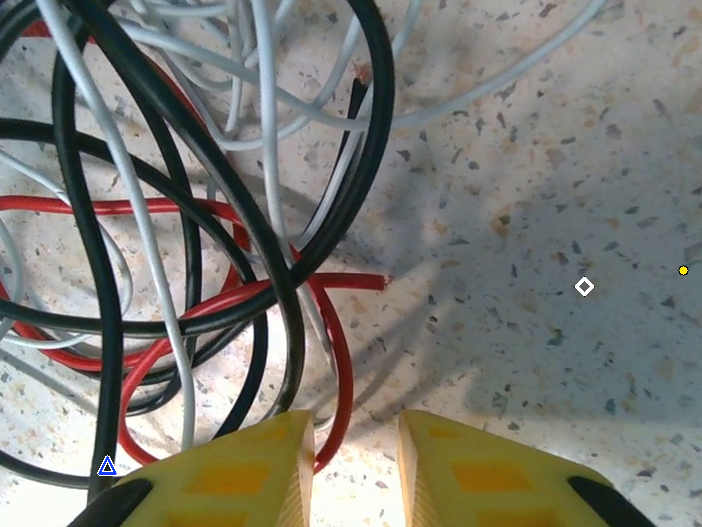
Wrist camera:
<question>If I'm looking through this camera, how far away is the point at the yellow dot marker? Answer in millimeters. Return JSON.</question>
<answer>{"value_mm": 78}</answer>
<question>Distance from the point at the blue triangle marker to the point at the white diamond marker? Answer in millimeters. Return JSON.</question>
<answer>{"value_mm": 95}</answer>
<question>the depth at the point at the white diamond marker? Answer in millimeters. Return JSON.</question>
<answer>{"value_mm": 83}</answer>
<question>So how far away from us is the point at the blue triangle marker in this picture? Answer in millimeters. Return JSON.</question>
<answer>{"value_mm": 81}</answer>
